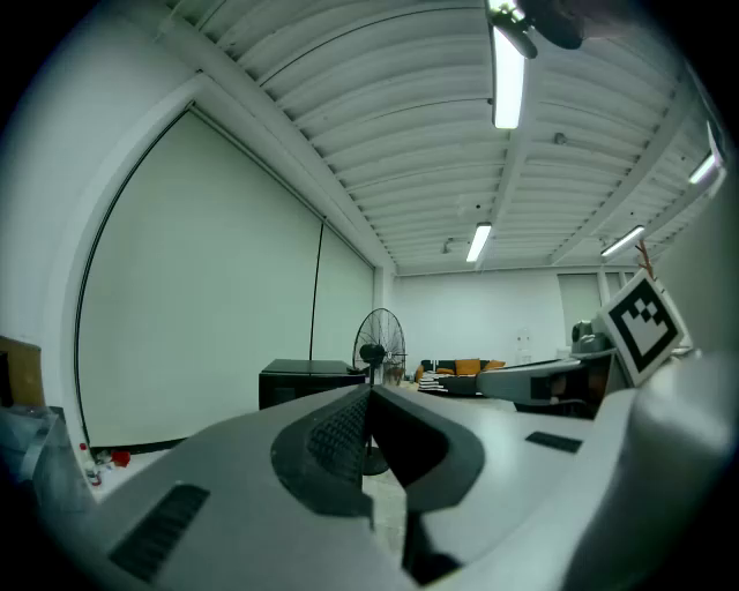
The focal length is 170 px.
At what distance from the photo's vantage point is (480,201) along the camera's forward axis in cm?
194.8

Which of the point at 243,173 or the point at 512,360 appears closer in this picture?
the point at 243,173

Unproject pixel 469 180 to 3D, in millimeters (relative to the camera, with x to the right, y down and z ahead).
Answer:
(1199, -1395, 1661)

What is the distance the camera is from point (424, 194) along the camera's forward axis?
2006 mm

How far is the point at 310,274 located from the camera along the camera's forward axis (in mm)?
1804

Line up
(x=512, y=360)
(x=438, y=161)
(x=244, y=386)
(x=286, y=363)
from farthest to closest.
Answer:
(x=512, y=360), (x=438, y=161), (x=244, y=386), (x=286, y=363)

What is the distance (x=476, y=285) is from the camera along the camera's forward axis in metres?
3.73

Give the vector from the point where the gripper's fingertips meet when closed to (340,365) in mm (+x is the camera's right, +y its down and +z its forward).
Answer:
(-143, 272, 695)

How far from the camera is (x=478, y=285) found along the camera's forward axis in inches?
145.84

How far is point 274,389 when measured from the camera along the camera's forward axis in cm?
52.9

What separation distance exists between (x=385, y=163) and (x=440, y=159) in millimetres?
592

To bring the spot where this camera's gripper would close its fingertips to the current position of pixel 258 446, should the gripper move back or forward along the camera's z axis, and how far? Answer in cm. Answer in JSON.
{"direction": "back", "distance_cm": 6.5}

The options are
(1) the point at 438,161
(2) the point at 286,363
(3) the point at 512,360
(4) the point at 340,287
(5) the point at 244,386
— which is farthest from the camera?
(3) the point at 512,360

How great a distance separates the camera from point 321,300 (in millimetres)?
1967

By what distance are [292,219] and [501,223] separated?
2958mm

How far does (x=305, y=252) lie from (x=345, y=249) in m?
0.93

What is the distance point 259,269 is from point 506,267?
458.8 cm

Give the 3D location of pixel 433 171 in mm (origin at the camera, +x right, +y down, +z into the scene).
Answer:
(717, -1391, 1594)

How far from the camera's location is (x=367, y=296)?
325.0cm

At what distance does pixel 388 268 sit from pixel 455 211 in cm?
190.0

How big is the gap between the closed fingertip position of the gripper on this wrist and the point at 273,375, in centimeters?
58.9

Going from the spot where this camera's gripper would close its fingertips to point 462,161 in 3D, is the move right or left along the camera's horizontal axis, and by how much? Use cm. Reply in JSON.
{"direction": "right", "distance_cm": 99.3}

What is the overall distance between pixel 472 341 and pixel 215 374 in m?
4.29

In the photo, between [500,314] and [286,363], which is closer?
[286,363]

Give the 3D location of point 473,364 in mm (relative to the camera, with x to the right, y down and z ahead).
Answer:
(2315, 1449, 3337)

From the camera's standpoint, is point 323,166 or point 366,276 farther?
point 366,276

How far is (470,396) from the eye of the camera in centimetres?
293.9
